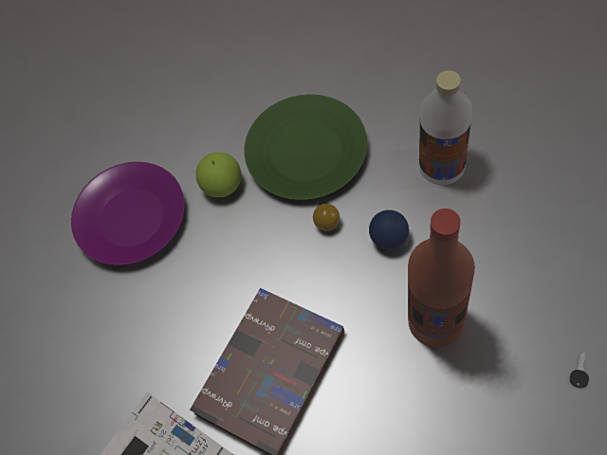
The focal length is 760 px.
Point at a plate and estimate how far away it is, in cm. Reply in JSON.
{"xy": [305, 147], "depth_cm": 118.6}
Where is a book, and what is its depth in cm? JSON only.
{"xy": [268, 372], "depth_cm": 101.2}
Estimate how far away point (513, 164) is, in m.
1.132
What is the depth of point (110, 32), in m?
1.349
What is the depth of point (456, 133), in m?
1.011
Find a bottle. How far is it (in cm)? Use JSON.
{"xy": [439, 282], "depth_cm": 84.4}
